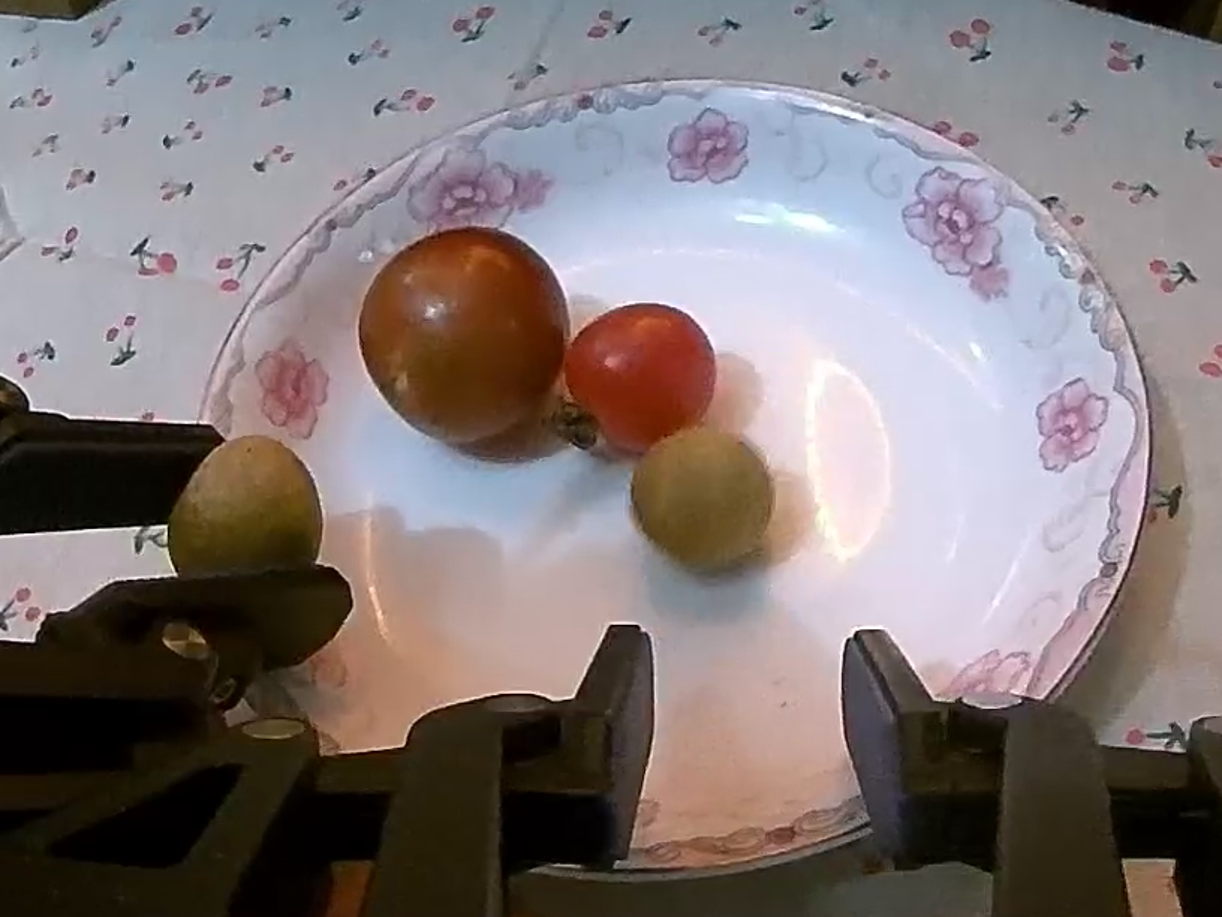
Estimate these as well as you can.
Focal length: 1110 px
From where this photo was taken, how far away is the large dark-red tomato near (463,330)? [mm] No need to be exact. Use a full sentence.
From the lens, the large dark-red tomato near (463,330) is about 205 millimeters away.
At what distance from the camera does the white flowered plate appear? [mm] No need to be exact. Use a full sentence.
The distance between the lens and the white flowered plate is 218 millimeters.
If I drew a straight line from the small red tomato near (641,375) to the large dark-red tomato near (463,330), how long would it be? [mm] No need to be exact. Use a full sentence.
The distance from the small red tomato near (641,375) to the large dark-red tomato near (463,330) is 35 millimeters.
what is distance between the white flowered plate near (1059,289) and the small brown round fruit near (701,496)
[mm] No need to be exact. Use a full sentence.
The white flowered plate and the small brown round fruit are 84 millimeters apart.
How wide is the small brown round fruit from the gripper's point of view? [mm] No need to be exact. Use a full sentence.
To fit around the small brown round fruit, the fingers should spread 25 millimeters.
